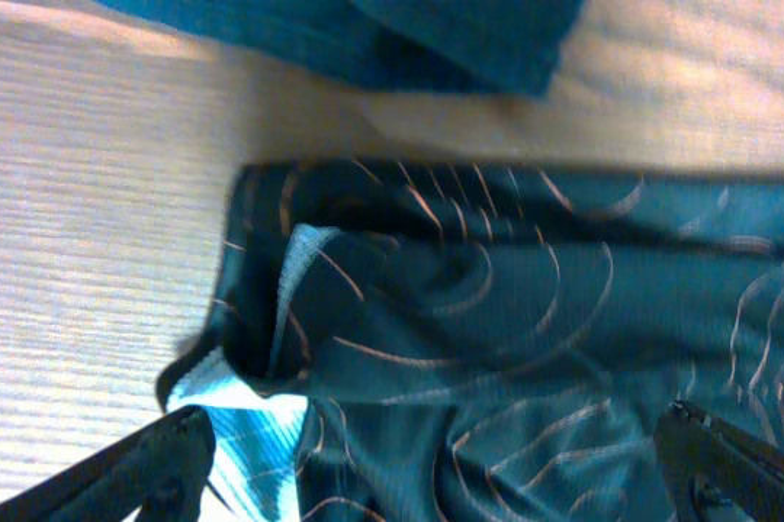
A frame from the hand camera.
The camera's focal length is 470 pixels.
My fingers vs the cloth at 472,312: how far apart, left to right? Answer: right: 1.3 cm
Give the along-axis distance from the fingertip plane to the cloth at 472,312. Answer: 7.1 cm
